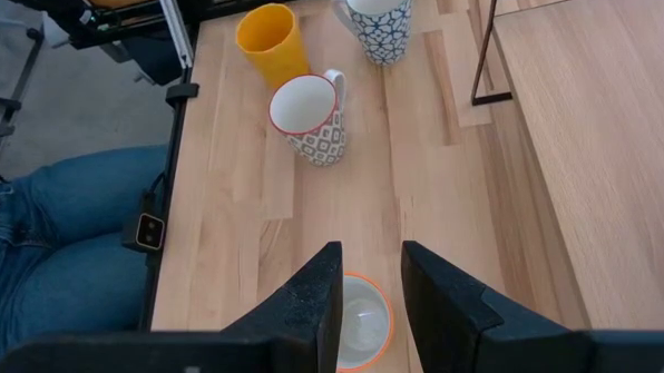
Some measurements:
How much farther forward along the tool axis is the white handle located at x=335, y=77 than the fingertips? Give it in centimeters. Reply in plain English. About 37.2 cm, forward only.
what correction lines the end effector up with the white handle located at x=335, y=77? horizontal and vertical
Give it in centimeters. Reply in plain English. Shift 1.7 cm left and 3.2 cm up.
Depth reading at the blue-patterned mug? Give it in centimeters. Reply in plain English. I'd say 46.0 cm.
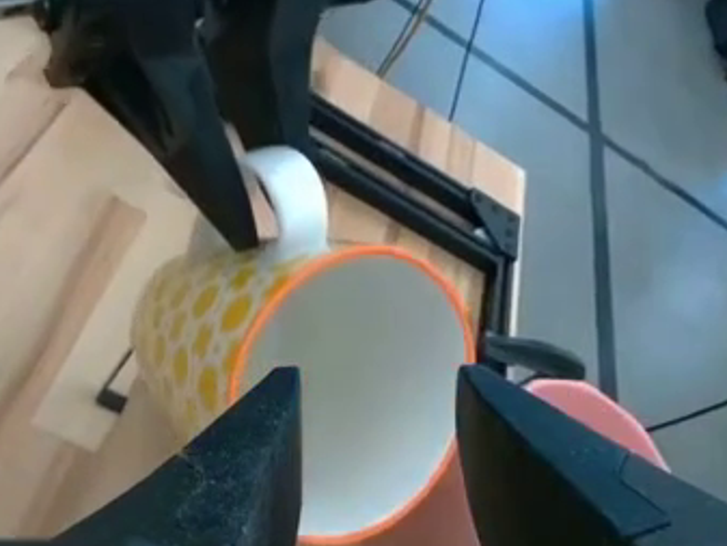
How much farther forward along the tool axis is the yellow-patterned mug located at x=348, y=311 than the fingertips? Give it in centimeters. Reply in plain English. About 10.4 cm, forward only.
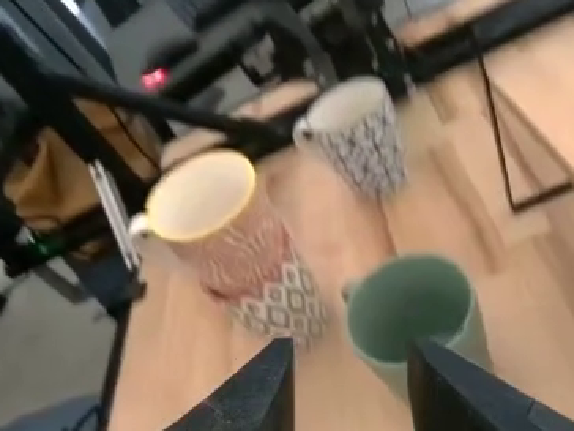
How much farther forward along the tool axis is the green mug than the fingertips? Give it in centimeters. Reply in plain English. About 25.5 cm, forward only.
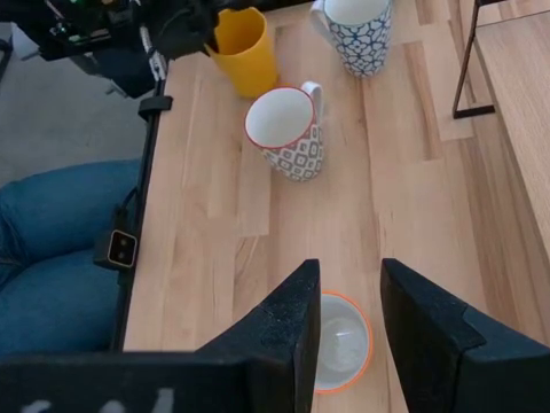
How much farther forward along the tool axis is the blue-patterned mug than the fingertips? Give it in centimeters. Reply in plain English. About 41.3 cm, forward only.
